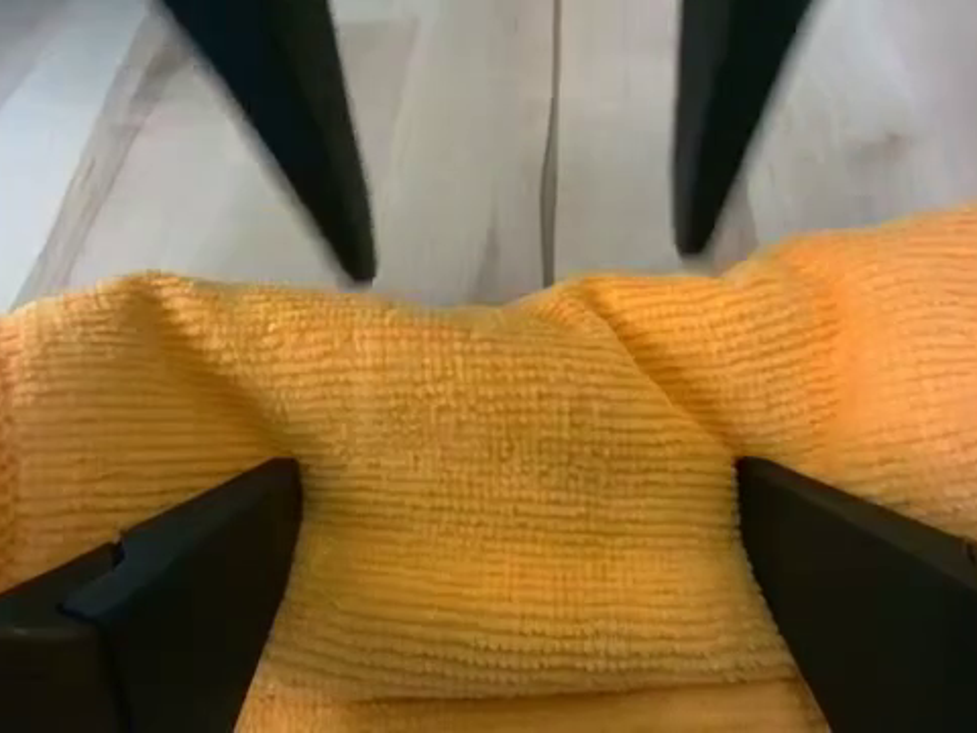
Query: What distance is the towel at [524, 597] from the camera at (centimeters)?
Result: About 9.3 cm.
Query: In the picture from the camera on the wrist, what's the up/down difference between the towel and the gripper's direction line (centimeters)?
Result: Down: 0.6 cm.
